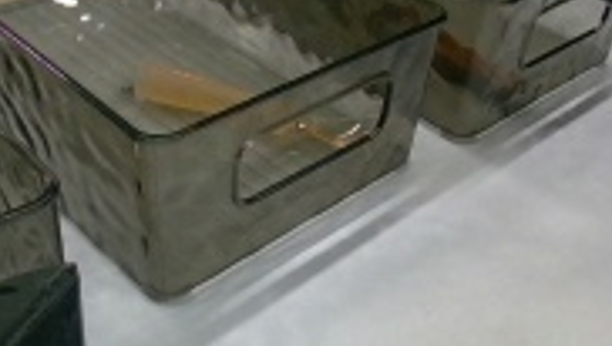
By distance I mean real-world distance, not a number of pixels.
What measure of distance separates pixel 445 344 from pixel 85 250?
0.146 meters

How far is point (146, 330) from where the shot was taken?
0.855 feet

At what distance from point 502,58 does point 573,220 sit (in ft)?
0.271

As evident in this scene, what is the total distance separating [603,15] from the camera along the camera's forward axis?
0.410 m

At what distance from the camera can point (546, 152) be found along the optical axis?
37.3 cm

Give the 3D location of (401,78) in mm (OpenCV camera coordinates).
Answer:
(39, -38, 306)

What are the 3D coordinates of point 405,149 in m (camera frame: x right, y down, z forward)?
(0.046, -0.010, 0.341)

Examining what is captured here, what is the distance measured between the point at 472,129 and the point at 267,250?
0.133 meters

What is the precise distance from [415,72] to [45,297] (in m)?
0.244

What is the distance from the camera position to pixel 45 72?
0.258 m

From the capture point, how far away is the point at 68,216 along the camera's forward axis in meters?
0.299

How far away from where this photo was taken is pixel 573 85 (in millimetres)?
427

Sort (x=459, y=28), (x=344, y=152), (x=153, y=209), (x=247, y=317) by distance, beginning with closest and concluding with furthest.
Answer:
(x=153, y=209) < (x=247, y=317) < (x=344, y=152) < (x=459, y=28)

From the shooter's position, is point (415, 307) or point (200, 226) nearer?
point (200, 226)

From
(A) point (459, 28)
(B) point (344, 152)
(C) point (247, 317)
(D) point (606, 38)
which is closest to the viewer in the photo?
(C) point (247, 317)

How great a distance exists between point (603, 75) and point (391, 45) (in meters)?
0.209

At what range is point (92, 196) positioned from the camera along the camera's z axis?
0.272m

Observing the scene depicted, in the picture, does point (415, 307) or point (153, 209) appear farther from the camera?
point (415, 307)

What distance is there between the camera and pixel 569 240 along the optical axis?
0.319 meters

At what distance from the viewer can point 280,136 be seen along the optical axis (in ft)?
1.176

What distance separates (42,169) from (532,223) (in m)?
0.215

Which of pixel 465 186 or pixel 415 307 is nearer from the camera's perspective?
pixel 415 307

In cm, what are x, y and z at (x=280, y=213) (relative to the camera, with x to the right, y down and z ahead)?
(-1.0, 1.7, 29.3)
